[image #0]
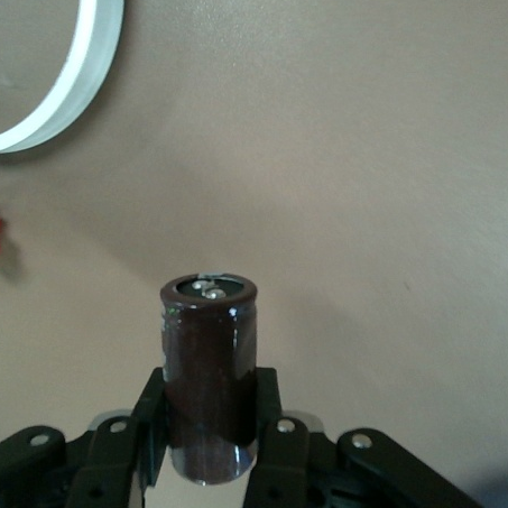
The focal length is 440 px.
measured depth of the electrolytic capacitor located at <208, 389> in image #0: 12.6 cm.
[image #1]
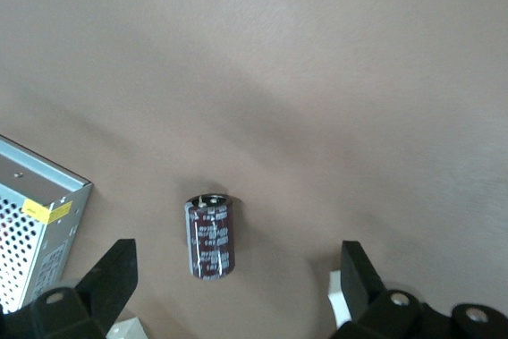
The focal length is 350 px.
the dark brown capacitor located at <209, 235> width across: 2.8 cm.
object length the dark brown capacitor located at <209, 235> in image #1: 5.3 cm.
